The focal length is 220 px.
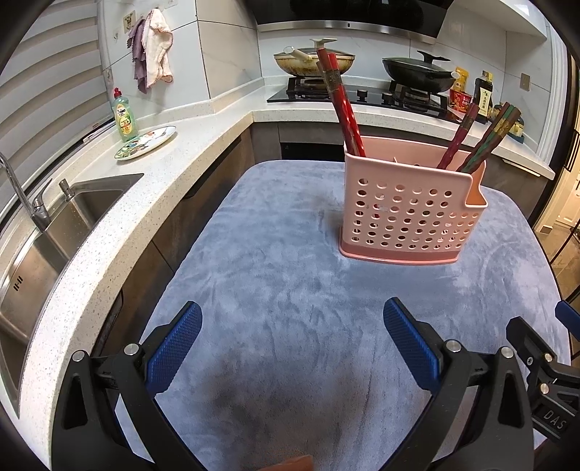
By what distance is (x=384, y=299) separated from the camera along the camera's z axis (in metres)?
0.24

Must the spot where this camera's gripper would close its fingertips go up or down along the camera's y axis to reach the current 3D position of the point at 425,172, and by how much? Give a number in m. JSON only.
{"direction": "up", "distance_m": 0.093}

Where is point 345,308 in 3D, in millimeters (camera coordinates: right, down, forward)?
(62, 84, 238)

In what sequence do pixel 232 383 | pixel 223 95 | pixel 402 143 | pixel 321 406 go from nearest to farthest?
pixel 321 406 → pixel 232 383 → pixel 402 143 → pixel 223 95

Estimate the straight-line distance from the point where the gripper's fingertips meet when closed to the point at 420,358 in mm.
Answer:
83

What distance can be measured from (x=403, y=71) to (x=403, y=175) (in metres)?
0.75

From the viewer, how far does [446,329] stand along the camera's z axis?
0.20m

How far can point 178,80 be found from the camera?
0.55 meters

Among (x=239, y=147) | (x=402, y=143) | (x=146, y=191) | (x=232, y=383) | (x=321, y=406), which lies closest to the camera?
(x=321, y=406)

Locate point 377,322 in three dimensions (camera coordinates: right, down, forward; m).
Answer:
(0.096, 0.097, 0.221)

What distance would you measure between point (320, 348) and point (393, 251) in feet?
0.49

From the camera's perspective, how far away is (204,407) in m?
0.17

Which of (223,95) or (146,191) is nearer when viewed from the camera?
(146,191)

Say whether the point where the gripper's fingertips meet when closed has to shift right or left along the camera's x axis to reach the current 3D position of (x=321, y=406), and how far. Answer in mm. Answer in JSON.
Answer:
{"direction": "right", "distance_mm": 30}

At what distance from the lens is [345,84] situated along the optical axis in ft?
3.01

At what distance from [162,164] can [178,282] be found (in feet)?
0.88

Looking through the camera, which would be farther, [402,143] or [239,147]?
[239,147]

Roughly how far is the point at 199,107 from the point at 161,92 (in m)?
0.19

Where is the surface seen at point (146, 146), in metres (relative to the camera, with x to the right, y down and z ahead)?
(-0.394, -0.243, 0.483)

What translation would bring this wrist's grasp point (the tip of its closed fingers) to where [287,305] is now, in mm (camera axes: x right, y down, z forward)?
(-4, 47, 117)

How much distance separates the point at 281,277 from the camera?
0.28 m

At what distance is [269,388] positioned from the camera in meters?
0.18

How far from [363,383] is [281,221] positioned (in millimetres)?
255

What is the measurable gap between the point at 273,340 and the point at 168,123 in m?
0.81

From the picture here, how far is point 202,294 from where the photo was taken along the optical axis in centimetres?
26.4

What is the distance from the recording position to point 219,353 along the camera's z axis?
210 millimetres

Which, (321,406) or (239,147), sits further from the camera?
(239,147)
